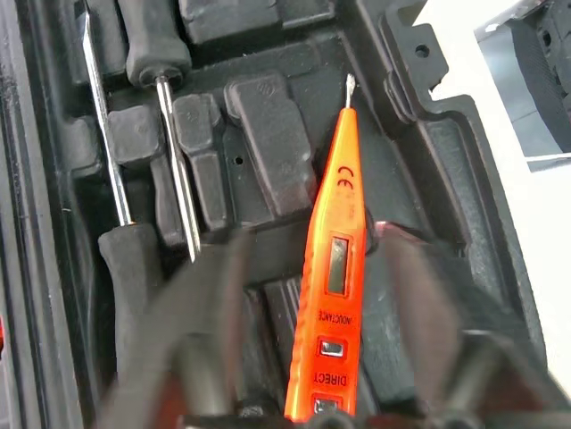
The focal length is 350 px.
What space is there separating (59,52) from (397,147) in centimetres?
13.1

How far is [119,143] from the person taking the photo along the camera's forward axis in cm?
11.9

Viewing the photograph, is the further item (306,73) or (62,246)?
(306,73)

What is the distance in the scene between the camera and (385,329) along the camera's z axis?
12.4 centimetres

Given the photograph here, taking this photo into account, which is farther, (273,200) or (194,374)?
(273,200)

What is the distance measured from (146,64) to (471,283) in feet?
0.39

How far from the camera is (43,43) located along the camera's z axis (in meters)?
0.13

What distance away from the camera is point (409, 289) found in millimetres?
85

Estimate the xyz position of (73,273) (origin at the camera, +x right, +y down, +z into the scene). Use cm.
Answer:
(-6.8, 1.8, 11.2)

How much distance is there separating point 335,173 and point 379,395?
76mm

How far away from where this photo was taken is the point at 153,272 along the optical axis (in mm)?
113

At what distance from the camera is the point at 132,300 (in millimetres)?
109

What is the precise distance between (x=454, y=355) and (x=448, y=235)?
6.1cm

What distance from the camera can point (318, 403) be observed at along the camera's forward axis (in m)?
0.09

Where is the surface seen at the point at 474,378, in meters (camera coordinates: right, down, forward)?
(0.034, 0.029, 0.064)

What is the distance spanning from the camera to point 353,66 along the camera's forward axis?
0.14m

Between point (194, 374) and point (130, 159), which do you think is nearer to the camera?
point (194, 374)

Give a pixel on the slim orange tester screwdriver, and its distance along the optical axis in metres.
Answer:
(331, 269), 0.103 metres
